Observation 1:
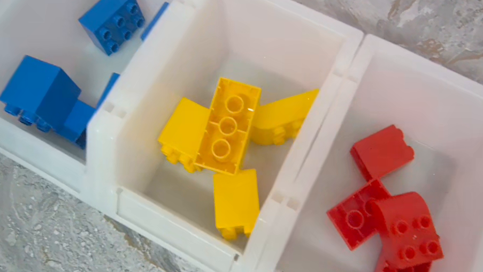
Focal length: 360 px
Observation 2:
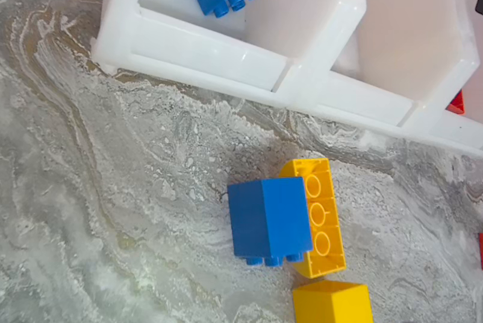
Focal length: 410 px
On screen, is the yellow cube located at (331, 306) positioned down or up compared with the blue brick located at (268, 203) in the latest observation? down
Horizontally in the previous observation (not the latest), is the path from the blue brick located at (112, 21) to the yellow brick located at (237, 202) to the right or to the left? right
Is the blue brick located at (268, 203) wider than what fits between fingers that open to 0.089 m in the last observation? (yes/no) No
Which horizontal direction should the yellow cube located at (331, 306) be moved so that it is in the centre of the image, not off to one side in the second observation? left
